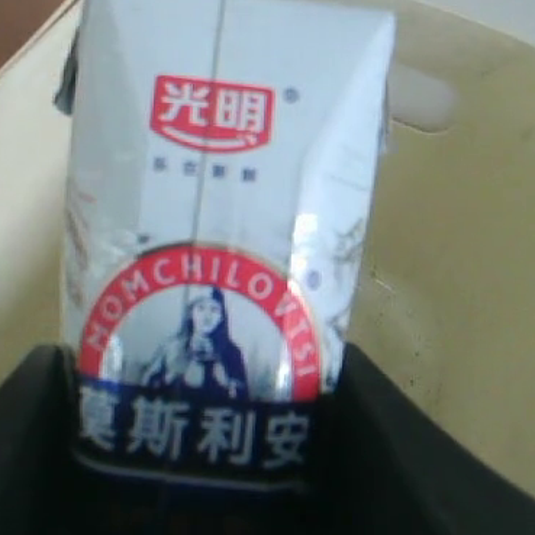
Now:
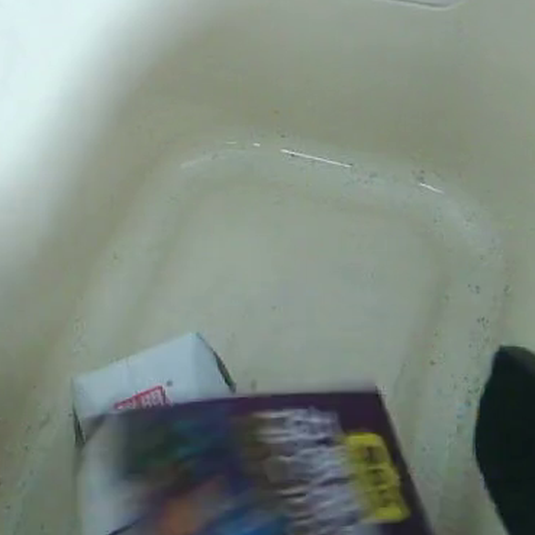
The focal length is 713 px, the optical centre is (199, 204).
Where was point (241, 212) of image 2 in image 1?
hidden
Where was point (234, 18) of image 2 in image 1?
hidden
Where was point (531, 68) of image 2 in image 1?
[495, 198]
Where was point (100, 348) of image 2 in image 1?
hidden
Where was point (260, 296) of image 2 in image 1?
hidden
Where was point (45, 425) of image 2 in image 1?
hidden
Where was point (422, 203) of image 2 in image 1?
[371, 293]
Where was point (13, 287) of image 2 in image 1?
[4, 311]
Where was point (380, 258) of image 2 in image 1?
hidden
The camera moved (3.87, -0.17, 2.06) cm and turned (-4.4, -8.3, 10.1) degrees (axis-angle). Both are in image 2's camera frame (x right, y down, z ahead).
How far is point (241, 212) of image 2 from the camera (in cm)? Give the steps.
In image 1: hidden, so can't triangulate
Estimated depth ≈ 31.2 cm
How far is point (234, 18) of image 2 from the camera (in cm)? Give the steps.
In image 1: hidden, so can't triangulate
Estimated depth ≈ 27.2 cm
